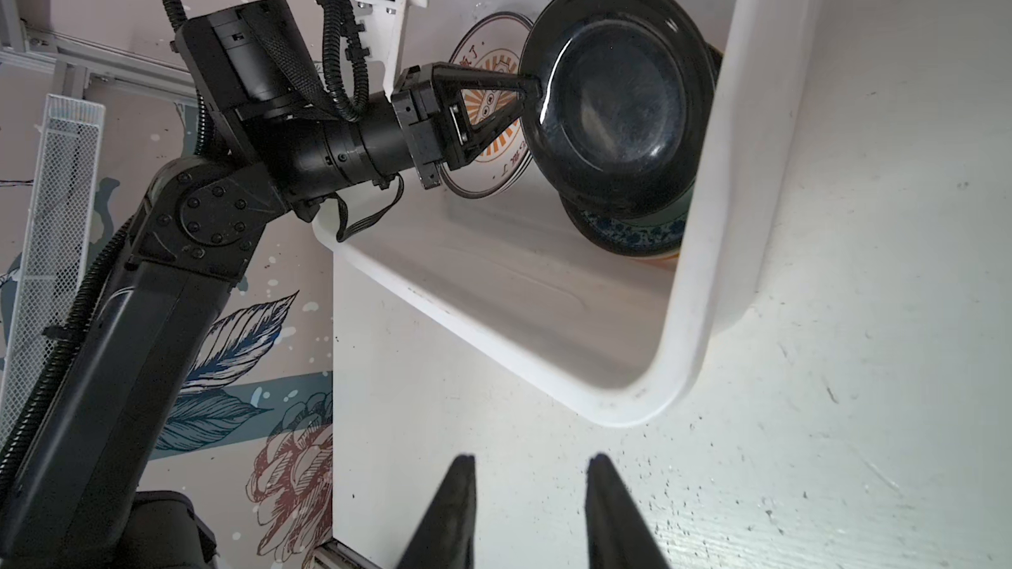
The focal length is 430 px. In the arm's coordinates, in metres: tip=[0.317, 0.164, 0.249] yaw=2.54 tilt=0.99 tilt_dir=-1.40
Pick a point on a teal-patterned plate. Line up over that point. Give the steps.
Teal-patterned plate: pixel (628, 236)
Spot straight below the gripper: (813, 370)
Gap right in the image ≈ -0.104 m
Gap up in the image ≈ 0.085 m
Image right, in the arm's axes = (cos(yaw), sin(yaw)) = (cos(2.54), sin(2.54)) = (-0.824, 0.566)
Image up, in the arm's axes = (-sin(yaw), cos(yaw)) = (-0.566, -0.824)
Move = gap right · image right + gap up · image up = -0.104 · (-0.824, 0.566) + 0.085 · (-0.566, -0.824) = (0.038, -0.129) m
Target = tip + move = (0.317, 0.164) + (0.038, -0.129) = (0.355, 0.035) m
Distance to move = √(0.038² + (-0.129)²) = 0.134 m
Already lined up (within 0.02 m)? 0.134 ≥ 0.02, so no
